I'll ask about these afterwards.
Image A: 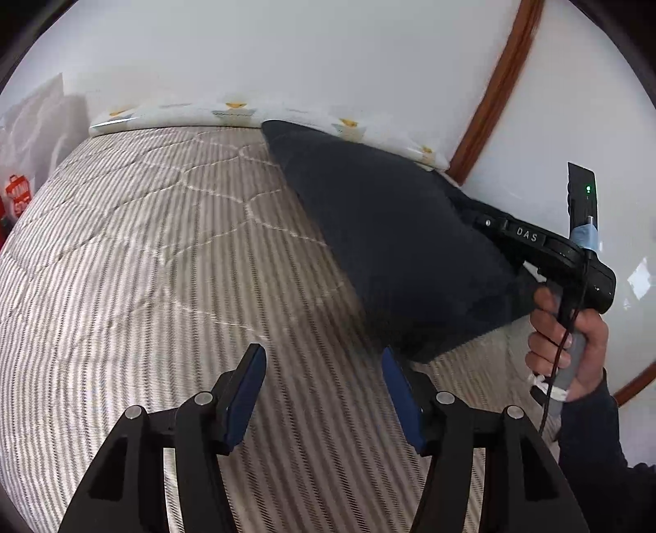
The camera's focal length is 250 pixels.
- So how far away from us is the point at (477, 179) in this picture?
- 25.4 inches
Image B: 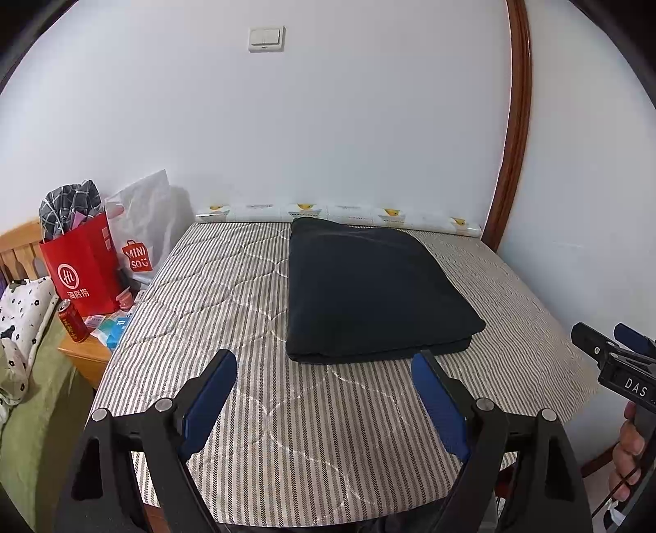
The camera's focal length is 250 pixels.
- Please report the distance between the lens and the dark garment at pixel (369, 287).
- 13.7 inches
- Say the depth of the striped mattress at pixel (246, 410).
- 9.6 inches
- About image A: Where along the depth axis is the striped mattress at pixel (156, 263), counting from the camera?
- 6.1 inches
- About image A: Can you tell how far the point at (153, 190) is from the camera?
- 8.1 inches
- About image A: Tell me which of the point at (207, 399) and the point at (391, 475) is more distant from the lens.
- the point at (391, 475)
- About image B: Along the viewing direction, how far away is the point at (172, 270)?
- 17.3 inches
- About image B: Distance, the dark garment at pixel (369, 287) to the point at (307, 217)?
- 12.6 inches
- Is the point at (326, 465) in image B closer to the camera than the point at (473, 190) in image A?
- yes
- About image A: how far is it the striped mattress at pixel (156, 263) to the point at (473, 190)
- 33.1 inches
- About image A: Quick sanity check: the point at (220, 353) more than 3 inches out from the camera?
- yes
